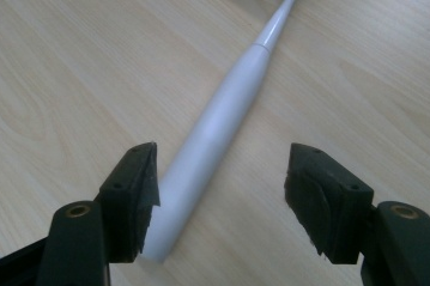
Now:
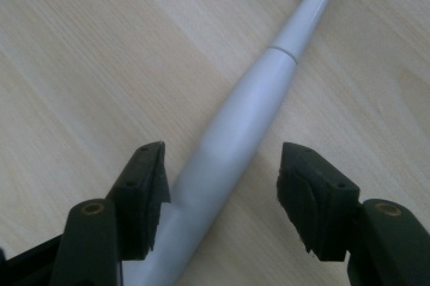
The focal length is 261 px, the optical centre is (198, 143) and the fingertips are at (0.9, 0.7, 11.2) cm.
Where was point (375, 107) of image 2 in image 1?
[329, 84]
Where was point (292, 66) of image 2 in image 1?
[268, 57]
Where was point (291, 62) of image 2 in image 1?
[267, 54]
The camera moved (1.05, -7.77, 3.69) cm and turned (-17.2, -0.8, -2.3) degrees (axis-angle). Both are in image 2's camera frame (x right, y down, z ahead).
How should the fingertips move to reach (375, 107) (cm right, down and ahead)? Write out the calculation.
Same point in image 1: (329, 84)
Lens distortion: small
Corrected for the turn = (329, 84) rotated by (17.2, 0.8, 2.3) degrees = (354, -2)
Parallax in y = -2 - 107 = -109 px
Pixels from centre = -2 - 143 = -145 px
Depth = (focal length * move down - pixels from centre * move ahead) / parallax = (261 * (-7.77) - (-145) * 3.69) / (-109) = (-2027.97 - (-535.05)) / (-109) = -1492.92 / (-109) = 13.7 cm
Right of the camera = (x - centre x) * depth / focal length = (375 - 198) * 13.7 / 261 = 9.3 cm
Down from the camera = (y - centre y) * depth / focal length = (107 - 143) * 13.7 / 261 = -1.9 cm
From the fingertips = (right, down, depth) - fingertips = (9.3, -1.9, 13.7) - (0.9, 0.7, 11.2) = (8.4, -2.6, 2.5) cm
Would the fingertips close on that exact spot? no
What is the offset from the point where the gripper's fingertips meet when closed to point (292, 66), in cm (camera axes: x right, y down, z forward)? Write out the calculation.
Same point in image 1: (268, 57)
Lens distortion: small
Corrected for the turn = (268, 57) rotated by (17.2, 0.8, 2.3) degrees = (290, -40)
Parallax in y = -40 - 66 = -106 px
Pixels from centre = -40 - 143 = -183 px
Depth = (focal length * move down - pixels from centre * move ahead) / parallax = (261 * (-7.77) - (-183) * 3.69) / (-106) = (-2027.97 - (-675.27)) / (-106) = -1352.7 / (-106) = 12.8 cm
Right of the camera = (x - centre x) * depth / focal length = (292 - 198) * 12.8 / 261 = 4.6 cm
Down from the camera = (y - centre y) * depth / focal length = (66 - 143) * 12.8 / 261 = -3.8 cm
From the fingertips = (right, down, depth) - fingertips = (4.6, -3.8, 12.8) - (0.9, 0.7, 11.2) = (3.7, -4.5, 1.6) cm
Would the fingertips close on that exact spot? no
